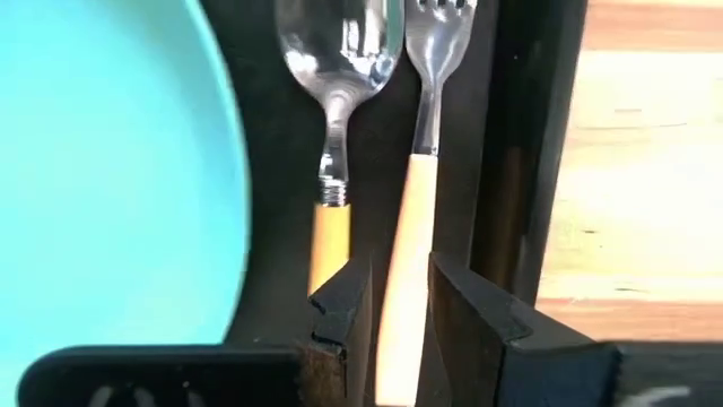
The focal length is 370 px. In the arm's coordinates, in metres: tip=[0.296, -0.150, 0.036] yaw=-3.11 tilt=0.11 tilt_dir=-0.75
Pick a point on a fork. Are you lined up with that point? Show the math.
Fork: at (409, 226)
Spot straight below the gripper: (402, 226)
Gap right in the picture: about 0.003 m
Gap up in the picture: about 0.001 m
Picture right, in the arm's axes = (cos(yaw), sin(yaw)) = (cos(-3.11), sin(-3.11)) = (-1.000, -0.032)
Picture up, in the arm's axes = (-sin(yaw), cos(yaw)) = (0.032, -1.000)
Move = gap right * picture right + gap up * picture up = 0.003 * (-1.000, -0.032) + 0.001 * (0.032, -1.000) = (-0.003, -0.001) m
Goal = tip + move = (0.296, -0.150) + (-0.003, -0.001) = (0.293, -0.151) m
Distance to move = sqrt((-0.003)^2 + (-0.001)^2) = 0.003 m
Lined up (within 0.02 m)? 0.003 < 0.02, so yes
